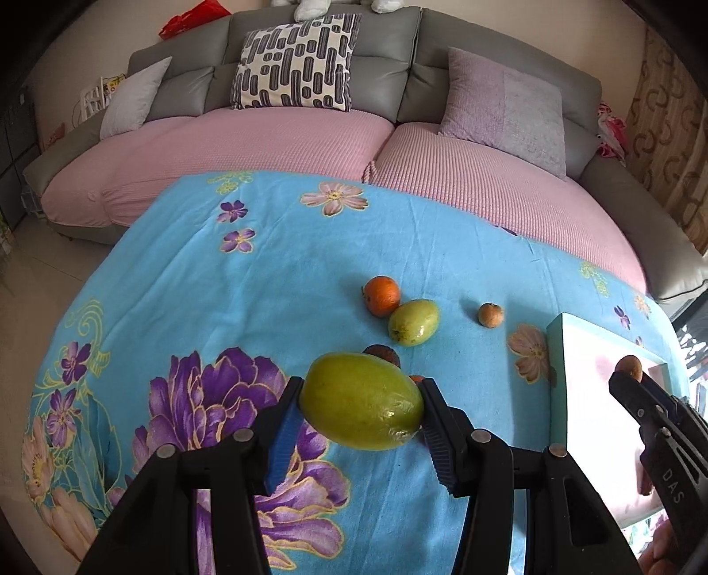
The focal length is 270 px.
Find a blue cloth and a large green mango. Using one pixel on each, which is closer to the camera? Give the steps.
Blue cloth: pixel (275, 283), depth ≈ 24.8 cm
Large green mango: pixel (361, 400), depth ≈ 9.1 cm
Compare the depths: 9.1 < 24.8
Closer: large green mango
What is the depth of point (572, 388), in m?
0.209
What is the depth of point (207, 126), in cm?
51.8
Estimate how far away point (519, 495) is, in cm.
15.5
